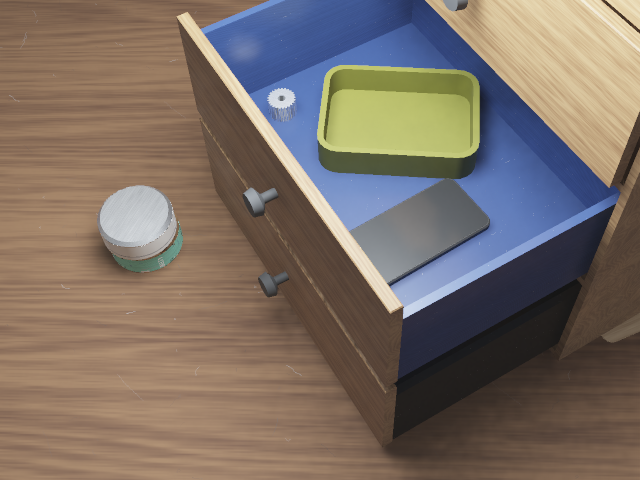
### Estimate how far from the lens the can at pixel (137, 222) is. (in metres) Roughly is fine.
approx. 0.97 m

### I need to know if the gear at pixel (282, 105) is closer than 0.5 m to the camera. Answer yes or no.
no

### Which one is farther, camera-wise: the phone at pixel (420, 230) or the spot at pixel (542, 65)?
the phone at pixel (420, 230)

